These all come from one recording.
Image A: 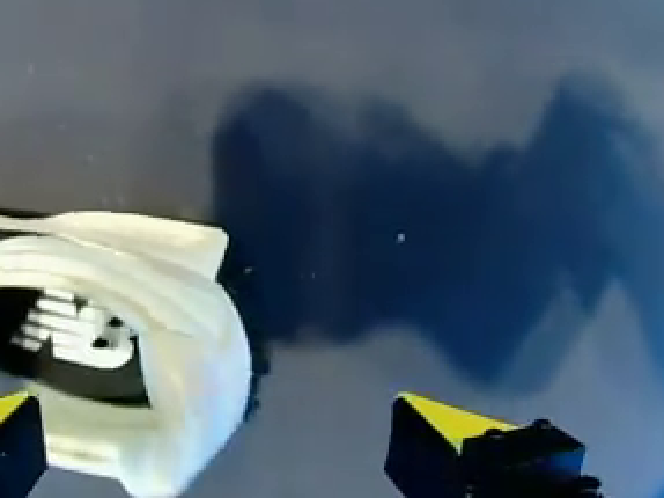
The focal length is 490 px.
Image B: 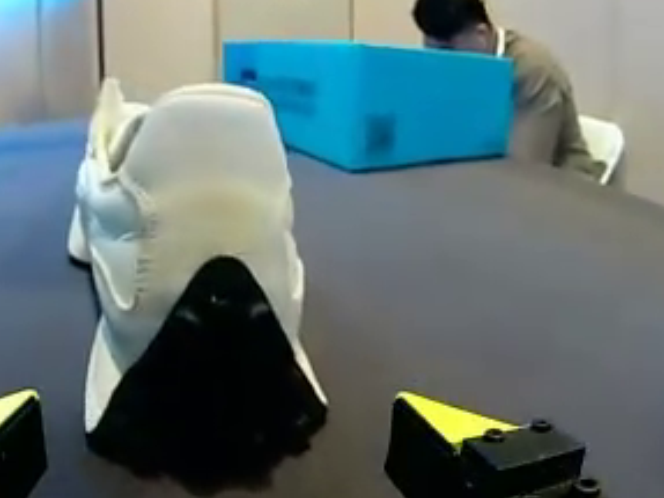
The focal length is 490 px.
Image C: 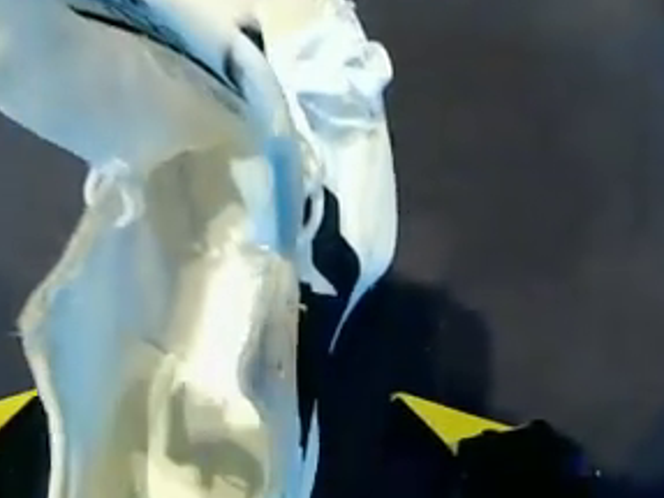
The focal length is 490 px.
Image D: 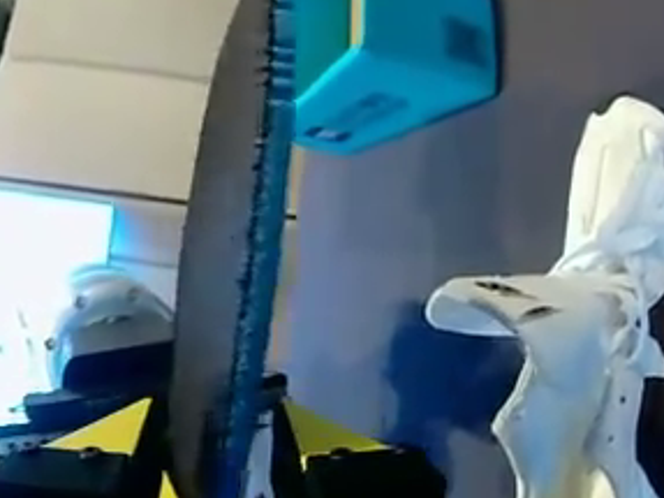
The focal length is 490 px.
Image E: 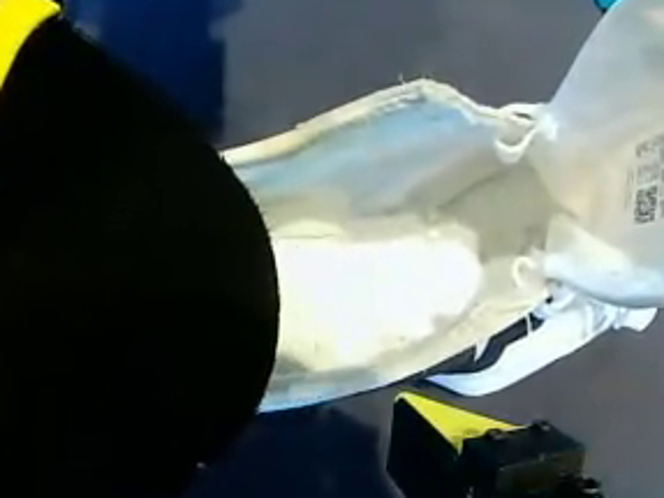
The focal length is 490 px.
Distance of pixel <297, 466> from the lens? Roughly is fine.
Roughly 20 centimetres.
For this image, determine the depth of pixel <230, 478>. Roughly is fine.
About 19 centimetres from the camera.
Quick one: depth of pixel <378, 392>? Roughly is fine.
Somewhere near 21 centimetres.
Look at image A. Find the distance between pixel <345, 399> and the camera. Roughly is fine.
Close to 25 centimetres.
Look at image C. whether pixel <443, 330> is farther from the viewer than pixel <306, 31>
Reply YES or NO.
YES
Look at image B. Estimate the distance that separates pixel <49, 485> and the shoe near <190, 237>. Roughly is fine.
10 centimetres
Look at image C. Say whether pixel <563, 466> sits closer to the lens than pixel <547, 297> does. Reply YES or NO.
YES
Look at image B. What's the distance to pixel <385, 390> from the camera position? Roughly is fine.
Roughly 21 centimetres.
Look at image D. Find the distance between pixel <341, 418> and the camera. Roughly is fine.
The camera is 65 centimetres from pixel <341, 418>.
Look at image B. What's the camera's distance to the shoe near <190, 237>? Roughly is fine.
Roughly 13 centimetres from the viewpoint.
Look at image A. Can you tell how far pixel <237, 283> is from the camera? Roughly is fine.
Close to 22 centimetres.
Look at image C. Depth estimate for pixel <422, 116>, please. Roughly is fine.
23 centimetres, roughly.
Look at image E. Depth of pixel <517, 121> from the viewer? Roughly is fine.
Roughly 13 centimetres from the viewpoint.
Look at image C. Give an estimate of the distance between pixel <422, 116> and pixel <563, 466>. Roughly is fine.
~19 centimetres
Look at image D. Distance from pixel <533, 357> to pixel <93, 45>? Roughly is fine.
My estimate is 230 centimetres.
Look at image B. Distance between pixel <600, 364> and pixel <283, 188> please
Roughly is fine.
Best guess: 20 centimetres.
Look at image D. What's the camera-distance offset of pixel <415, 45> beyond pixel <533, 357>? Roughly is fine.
Pixel <415, 45> is 23 centimetres farther back.
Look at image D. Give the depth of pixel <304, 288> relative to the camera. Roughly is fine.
I'd say 86 centimetres.
